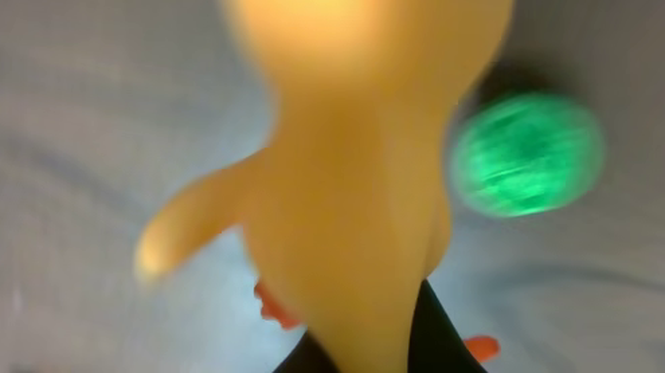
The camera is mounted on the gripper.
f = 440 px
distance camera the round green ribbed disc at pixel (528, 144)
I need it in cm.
19 centimeters
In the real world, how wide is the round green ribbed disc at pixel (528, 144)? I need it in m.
0.07 meters
